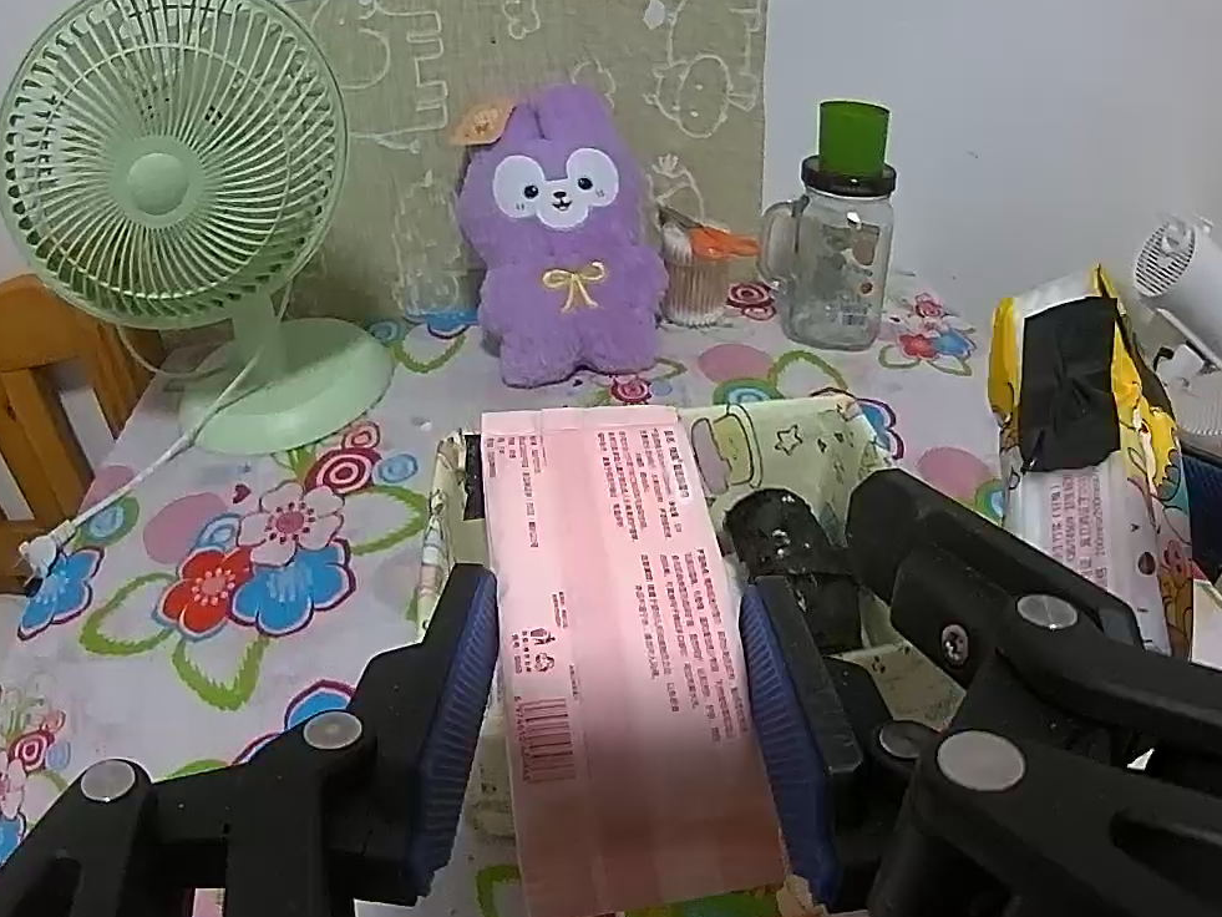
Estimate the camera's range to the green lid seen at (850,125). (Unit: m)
0.505 m
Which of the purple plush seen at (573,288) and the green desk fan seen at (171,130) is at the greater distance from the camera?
the purple plush
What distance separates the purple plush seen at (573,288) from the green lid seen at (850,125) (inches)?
9.1 in
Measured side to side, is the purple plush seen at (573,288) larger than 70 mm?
yes
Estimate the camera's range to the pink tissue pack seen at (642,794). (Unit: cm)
10.2 cm
